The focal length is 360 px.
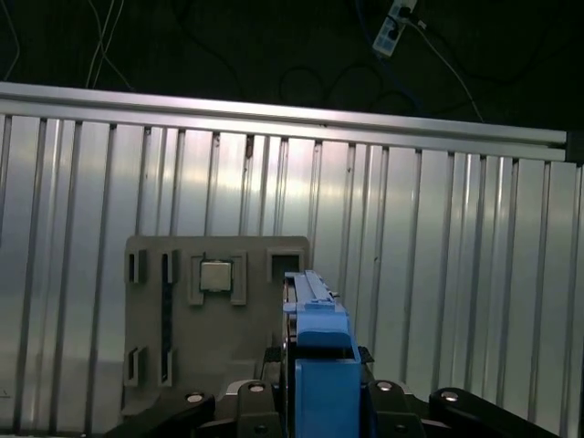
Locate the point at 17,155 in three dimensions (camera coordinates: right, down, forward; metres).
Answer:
(-0.314, -0.079, 0.412)

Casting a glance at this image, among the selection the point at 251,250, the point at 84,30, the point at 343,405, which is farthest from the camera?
the point at 84,30

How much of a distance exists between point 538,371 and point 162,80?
4.263 feet

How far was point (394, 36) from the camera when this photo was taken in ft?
4.201

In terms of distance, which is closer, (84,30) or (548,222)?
(548,222)

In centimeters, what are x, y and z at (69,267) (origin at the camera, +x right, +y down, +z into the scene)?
(-25.3, 5.0, 41.2)

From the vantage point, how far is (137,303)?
0.403 metres

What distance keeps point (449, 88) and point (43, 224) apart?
132.2 cm

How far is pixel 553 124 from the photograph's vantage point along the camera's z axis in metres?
1.306

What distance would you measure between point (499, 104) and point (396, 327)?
1216mm

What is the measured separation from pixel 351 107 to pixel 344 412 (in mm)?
1268

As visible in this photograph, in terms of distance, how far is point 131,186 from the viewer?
0.417 m

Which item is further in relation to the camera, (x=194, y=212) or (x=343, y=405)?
(x=194, y=212)

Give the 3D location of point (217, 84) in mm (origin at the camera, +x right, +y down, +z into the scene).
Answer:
(-254, -488, 1257)

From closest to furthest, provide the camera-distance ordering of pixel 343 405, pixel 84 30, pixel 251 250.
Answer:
pixel 343 405 < pixel 251 250 < pixel 84 30

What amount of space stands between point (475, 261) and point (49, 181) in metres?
0.508

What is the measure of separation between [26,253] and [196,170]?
8.52 inches

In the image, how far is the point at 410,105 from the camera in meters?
1.284

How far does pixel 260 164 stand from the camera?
0.423 m

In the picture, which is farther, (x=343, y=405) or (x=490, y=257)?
(x=490, y=257)

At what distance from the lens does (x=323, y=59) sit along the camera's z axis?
127.0 cm

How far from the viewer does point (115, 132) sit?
42.1 centimetres

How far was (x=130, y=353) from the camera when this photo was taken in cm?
38.4
